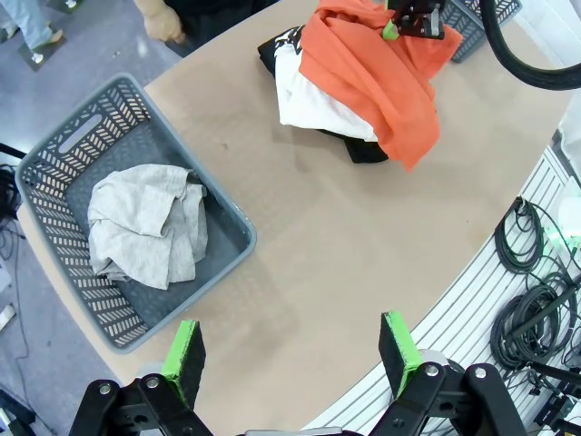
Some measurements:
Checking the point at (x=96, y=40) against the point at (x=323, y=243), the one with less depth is the point at (x=323, y=243).
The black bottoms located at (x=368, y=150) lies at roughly forty-nine centimetres from the camera.
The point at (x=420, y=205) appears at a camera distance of fifty-one centimetres.
